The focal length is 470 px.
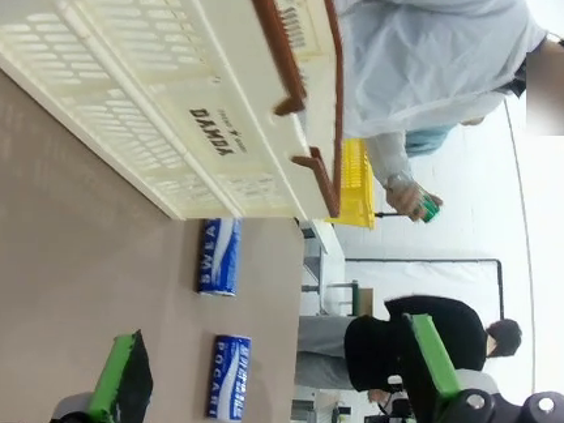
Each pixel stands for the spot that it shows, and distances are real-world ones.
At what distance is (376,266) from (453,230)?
2.841ft

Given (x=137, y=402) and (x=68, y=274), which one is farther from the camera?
(x=68, y=274)

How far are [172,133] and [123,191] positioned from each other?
0.418ft

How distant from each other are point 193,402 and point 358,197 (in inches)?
39.91

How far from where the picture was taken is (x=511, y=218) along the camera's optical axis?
4.403 m

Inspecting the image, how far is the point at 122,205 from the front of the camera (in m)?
0.467

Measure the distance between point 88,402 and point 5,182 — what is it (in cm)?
26.0

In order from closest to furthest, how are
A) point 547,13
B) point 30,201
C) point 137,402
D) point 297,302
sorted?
point 137,402 < point 30,201 < point 297,302 < point 547,13

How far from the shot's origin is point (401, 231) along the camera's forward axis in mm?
4727

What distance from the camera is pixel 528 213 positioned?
4.358 metres

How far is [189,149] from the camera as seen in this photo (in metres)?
0.405

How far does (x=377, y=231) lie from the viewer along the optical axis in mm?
4798

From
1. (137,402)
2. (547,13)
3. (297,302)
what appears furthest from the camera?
(547,13)

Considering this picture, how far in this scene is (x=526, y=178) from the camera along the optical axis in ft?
14.693

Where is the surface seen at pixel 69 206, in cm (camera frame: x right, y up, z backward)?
(-18.5, 0.4, -38.6)

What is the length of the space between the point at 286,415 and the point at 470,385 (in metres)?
1.152

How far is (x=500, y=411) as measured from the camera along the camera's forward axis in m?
0.102

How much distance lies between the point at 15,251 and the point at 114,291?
0.145 meters

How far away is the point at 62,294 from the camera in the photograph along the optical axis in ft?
1.219

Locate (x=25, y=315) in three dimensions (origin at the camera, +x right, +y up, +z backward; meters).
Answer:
(-0.199, -0.082, -0.326)

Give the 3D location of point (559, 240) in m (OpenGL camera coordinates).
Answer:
(2.772, -0.292, -4.164)

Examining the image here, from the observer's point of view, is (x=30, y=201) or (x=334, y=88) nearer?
(x=30, y=201)

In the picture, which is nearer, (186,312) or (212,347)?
(186,312)
